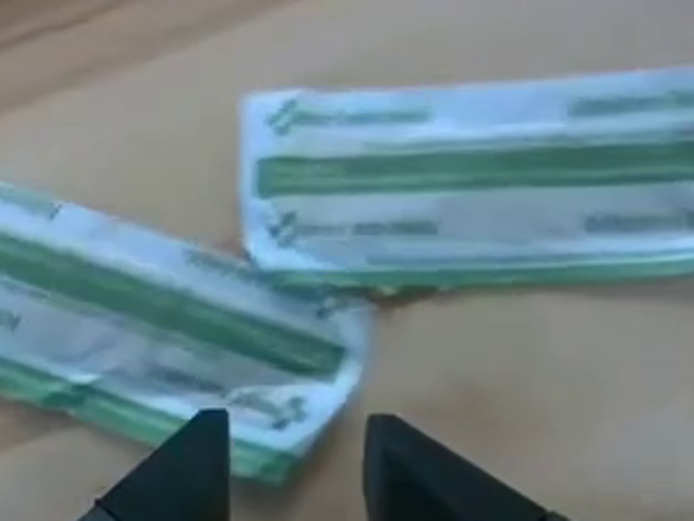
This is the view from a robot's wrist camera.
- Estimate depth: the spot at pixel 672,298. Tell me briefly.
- About 13.8 cm.
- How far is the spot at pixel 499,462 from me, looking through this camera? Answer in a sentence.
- The camera is 13.1 cm from the spot at pixel 499,462.
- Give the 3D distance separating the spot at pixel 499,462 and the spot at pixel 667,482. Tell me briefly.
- About 2.8 cm apart.
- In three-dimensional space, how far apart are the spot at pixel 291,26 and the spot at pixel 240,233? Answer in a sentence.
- They're about 4.3 cm apart.
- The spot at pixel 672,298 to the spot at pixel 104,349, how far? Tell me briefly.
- Looks like 10.1 cm.
